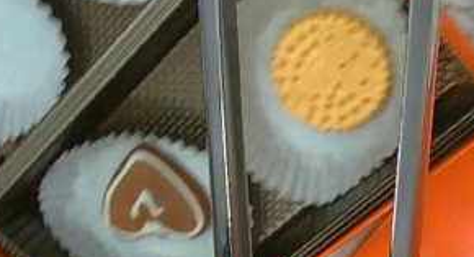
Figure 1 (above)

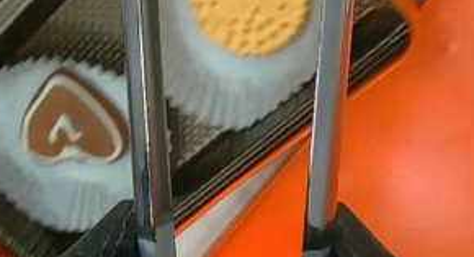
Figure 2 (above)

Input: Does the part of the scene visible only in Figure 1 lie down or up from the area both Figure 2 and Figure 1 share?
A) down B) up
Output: B
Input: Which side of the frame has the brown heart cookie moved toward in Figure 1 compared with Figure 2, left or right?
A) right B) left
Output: A
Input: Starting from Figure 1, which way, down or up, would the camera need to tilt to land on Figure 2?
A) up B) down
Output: B
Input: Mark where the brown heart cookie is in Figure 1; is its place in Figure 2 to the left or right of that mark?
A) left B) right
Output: A
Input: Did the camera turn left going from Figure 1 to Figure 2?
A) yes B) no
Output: B
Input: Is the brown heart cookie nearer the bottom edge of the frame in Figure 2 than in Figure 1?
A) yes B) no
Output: B
